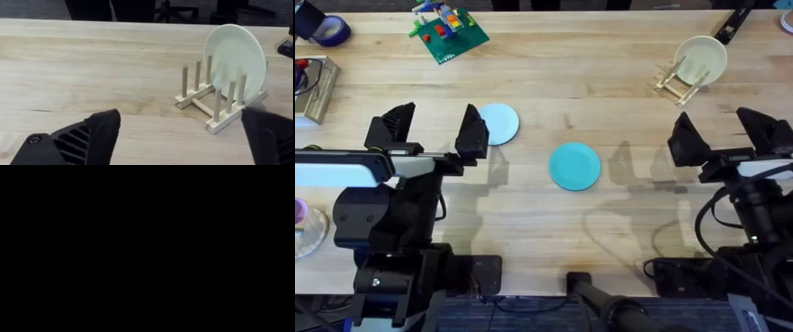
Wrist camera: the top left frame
(1) Which has the larger distance to the camera, pixel (7,0) or pixel (273,111)?
Solution: pixel (7,0)
(2) Say how far pixel (198,5) is from the cream plate at pixel (235,60). (in centimetres) Number only.
Solution: 266.9
(3) Depth to the cream plate at pixel (235,60), please. (in centimetres) Number only.
Solution: 38.0
(4) Can you tell how far pixel (236,85) is from the camera (centimetres)? Number only.
Solution: 38.6
